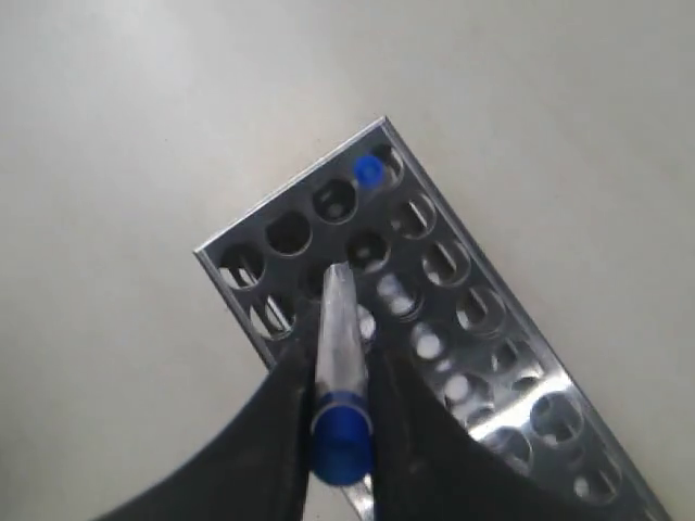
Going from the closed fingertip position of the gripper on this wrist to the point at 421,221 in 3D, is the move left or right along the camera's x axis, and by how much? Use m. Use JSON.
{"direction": "right", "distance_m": 0.036}

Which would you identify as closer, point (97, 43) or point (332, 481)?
point (332, 481)

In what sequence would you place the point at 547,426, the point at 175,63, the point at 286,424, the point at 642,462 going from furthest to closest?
the point at 175,63 → the point at 642,462 → the point at 547,426 → the point at 286,424

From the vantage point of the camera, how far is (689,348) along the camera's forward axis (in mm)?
316

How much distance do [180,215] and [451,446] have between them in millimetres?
291

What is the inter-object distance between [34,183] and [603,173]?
35.7 cm

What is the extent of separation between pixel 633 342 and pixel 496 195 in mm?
117

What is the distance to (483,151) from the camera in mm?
335

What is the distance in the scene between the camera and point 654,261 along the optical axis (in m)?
0.323

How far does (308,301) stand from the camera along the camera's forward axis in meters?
0.245

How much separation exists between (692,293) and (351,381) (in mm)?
296

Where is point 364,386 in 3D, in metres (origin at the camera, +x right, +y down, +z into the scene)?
(0.004, 0.029, 0.106)

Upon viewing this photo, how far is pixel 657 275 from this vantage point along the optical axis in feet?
1.055

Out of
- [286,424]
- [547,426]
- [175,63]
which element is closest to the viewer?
[286,424]

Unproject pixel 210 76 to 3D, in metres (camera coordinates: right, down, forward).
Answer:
(-0.088, -0.105, 0.347)

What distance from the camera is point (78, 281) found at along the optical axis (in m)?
0.337

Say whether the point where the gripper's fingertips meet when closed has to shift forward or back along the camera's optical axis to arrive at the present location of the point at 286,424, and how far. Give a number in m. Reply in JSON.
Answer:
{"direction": "back", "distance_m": 0.038}

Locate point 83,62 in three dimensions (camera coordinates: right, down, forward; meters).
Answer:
(-0.171, -0.115, 0.352)

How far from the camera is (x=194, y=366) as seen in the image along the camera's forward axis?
1.075ft

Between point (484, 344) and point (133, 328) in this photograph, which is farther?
point (133, 328)

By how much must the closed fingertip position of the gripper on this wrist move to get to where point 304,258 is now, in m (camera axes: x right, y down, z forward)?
(-0.019, -0.022, 0.126)

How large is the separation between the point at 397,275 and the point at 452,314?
1.17 inches

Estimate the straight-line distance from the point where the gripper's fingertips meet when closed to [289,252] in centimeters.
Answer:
13.5

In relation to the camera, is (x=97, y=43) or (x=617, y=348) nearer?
(x=617, y=348)

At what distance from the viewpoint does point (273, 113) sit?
342mm

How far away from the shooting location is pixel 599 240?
32.6cm

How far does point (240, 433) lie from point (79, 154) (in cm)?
31.9
